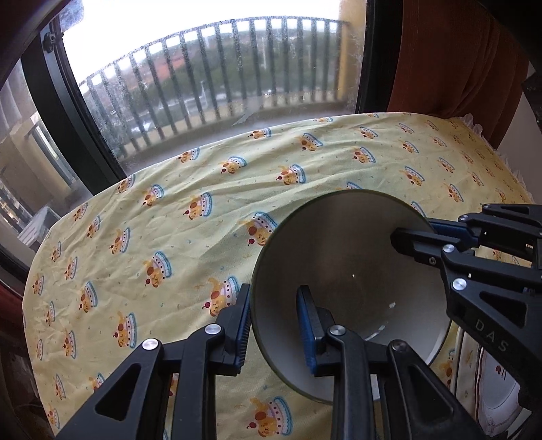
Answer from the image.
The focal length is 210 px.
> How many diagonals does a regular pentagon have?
A regular pentagon has five diagonals.
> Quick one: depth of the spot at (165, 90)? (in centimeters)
31
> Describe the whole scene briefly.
Black robotic gripper parts surround a round, greyish bowl over a pale yellow patterned cloth. Behind it is a window or glass door with a railing outside, and a reddish-brown curtain hangs at the upper right.
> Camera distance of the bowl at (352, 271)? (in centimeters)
13
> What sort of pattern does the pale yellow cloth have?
It has a small repeated cartoon-like motif in orange and blue scattered over a pale yellow background.
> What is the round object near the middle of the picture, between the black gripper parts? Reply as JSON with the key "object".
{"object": "bowl"}
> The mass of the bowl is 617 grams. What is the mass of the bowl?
617 grams
